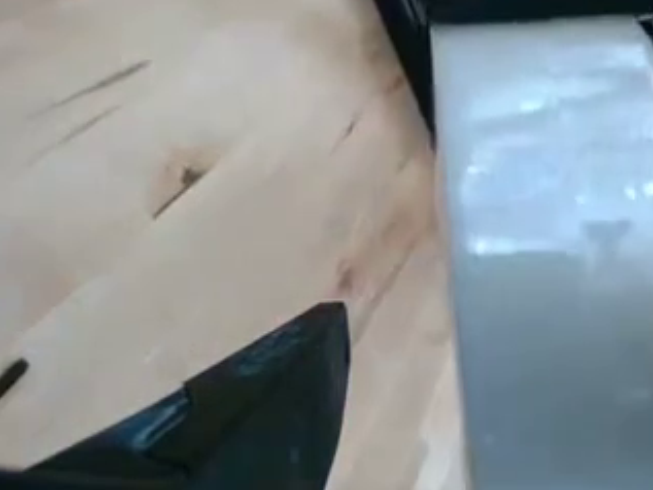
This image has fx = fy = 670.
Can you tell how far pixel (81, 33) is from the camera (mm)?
The camera is separated from pixel (81, 33) by 269mm.
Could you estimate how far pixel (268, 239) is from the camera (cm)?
Seen from the camera, pixel (268, 239) lies at a depth of 33.8cm.
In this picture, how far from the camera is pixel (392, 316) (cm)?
In camera coordinates, pixel (392, 316) has a depth of 41.5cm.
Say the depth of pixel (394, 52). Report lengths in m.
From the lens, pixel (394, 52) is about 0.442m away.
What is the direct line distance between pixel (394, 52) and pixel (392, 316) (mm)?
From pixel (394, 52) to pixel (392, 316) it is 175mm.
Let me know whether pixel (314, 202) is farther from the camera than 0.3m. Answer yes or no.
Yes.
